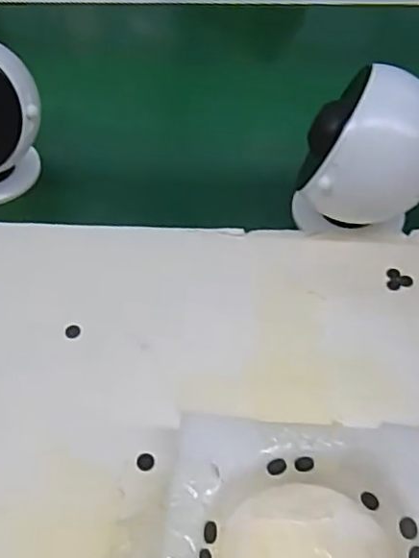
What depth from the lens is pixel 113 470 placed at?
0.349 m

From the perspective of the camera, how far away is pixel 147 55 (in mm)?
1224

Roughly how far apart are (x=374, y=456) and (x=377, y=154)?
0.187 m

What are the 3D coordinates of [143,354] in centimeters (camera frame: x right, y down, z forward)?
(-4.5, 5.1, 39.7)

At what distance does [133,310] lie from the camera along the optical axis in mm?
417

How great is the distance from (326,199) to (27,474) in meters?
0.259

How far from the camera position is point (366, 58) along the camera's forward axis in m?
1.020

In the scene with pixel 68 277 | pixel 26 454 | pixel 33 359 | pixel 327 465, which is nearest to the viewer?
pixel 327 465

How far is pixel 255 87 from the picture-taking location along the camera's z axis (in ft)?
3.831

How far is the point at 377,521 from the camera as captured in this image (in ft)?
1.077

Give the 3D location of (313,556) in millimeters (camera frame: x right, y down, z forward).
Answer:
(55, 148, 321)

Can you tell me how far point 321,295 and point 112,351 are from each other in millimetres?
152

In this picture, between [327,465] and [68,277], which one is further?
[68,277]

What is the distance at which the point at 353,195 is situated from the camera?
39.7 cm

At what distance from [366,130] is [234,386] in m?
0.183

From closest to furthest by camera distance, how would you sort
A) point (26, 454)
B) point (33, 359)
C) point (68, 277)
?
point (26, 454) → point (33, 359) → point (68, 277)

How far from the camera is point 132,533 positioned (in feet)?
1.064

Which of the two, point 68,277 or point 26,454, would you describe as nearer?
point 26,454

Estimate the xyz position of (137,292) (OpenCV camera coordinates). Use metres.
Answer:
(-0.052, 0.010, 0.427)

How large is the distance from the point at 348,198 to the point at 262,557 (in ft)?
0.742

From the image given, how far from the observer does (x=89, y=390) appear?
38.2 cm

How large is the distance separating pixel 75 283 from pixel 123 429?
0.392 feet

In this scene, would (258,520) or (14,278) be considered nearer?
(258,520)
